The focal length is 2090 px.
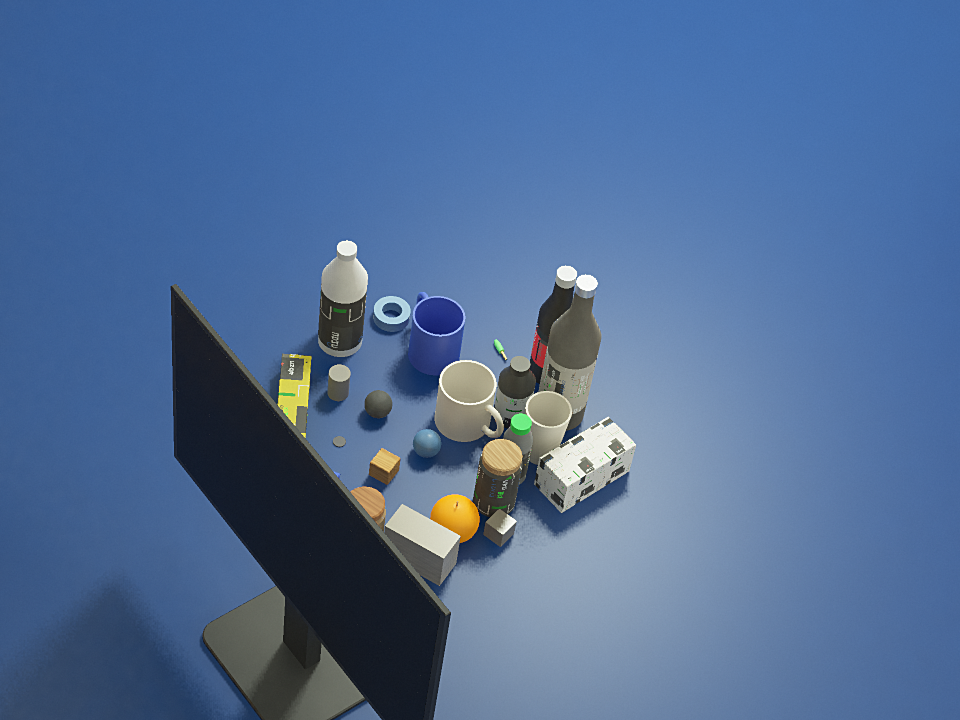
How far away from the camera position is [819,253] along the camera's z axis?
3497 mm

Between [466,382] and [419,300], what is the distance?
165 mm

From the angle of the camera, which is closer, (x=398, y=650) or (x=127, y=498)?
(x=398, y=650)

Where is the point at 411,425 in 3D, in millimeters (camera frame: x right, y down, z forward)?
(-104, 100, 3181)

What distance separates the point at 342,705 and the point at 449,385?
0.563 m

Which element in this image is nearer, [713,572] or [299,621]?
[299,621]

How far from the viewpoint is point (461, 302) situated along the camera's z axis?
3.348m

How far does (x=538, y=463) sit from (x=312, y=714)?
1.705 feet

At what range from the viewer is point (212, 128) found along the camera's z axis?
3.538 metres

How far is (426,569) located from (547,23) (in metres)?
1.228

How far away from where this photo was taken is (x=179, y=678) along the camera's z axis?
9.401 feet

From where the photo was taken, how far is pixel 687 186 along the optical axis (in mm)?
3565

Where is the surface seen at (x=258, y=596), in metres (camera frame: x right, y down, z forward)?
(-0.312, 0.333, 2.950)

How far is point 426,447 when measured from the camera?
3.115 m

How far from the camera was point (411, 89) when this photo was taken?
3.648 meters

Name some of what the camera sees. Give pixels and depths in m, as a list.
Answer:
- cube (499,527): 3.039 m
- monitor (300,552): 2.670 m

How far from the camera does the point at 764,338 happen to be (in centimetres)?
336.5

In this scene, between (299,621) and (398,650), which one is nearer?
(398,650)
